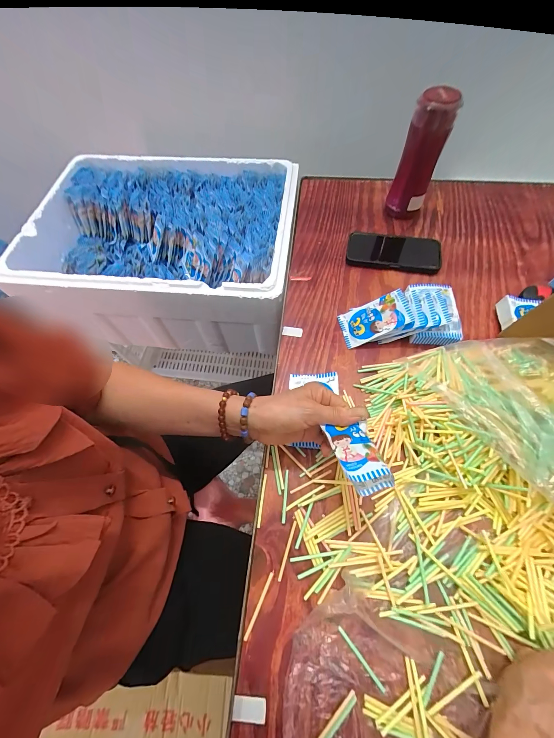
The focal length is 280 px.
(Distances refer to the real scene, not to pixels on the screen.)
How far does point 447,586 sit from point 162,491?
346 millimetres

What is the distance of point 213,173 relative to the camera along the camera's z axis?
706 millimetres

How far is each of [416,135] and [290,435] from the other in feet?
1.749

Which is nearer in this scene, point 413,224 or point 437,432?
point 437,432

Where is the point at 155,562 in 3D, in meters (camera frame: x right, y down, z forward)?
(-0.153, 0.244, 0.355)

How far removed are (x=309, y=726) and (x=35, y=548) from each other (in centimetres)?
29.4

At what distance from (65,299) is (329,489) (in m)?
0.610

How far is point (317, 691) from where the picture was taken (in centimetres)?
27.3

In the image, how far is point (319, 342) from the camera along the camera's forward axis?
45.6 cm

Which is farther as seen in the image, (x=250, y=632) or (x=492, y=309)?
(x=492, y=309)

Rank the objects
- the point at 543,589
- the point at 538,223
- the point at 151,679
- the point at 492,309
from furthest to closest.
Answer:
the point at 538,223 > the point at 492,309 > the point at 151,679 > the point at 543,589

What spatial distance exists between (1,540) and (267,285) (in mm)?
441

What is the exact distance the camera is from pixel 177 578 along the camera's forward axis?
0.430 metres

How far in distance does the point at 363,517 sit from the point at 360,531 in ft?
0.053

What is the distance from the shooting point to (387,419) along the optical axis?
0.384 metres

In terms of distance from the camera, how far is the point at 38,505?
0.732 feet

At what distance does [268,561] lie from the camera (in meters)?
0.325

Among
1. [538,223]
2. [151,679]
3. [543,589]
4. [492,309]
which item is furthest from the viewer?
[538,223]

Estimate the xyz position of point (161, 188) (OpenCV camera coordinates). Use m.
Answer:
(-0.282, -0.439, 0.686)

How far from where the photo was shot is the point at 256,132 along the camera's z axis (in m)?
0.448

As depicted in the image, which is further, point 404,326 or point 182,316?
point 182,316

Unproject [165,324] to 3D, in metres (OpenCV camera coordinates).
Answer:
(-0.243, -0.097, 0.612)

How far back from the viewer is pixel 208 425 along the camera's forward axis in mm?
328
